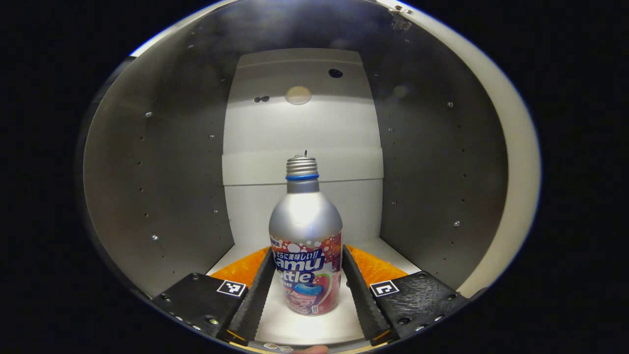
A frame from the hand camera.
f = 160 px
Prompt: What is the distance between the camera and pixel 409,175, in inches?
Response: 8.9 in

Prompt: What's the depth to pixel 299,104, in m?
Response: 0.309 m

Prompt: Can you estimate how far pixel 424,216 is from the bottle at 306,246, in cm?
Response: 19.0 cm

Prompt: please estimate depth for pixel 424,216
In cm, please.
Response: 18.3 cm

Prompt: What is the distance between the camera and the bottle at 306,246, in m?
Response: 0.095 m

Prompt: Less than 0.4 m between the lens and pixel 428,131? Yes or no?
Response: yes

